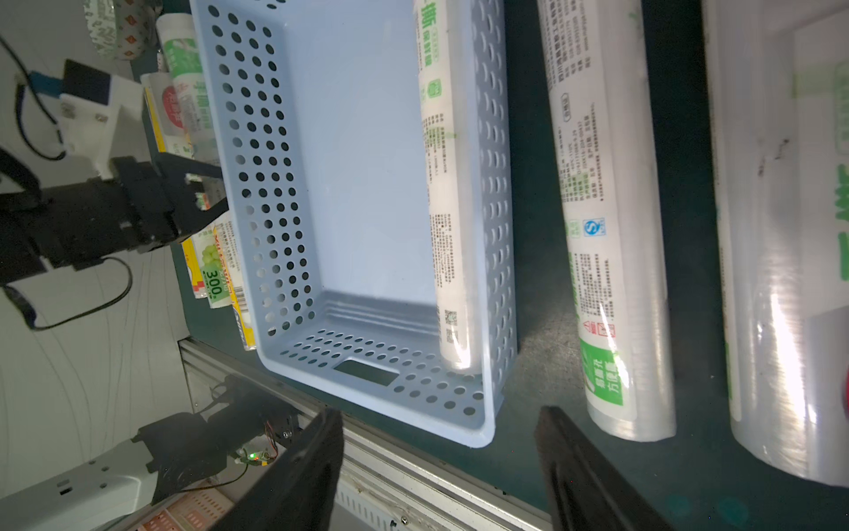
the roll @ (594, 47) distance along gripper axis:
11.5 cm
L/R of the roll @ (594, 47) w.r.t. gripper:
right
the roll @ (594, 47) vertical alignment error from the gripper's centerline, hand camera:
up by 11.0 cm
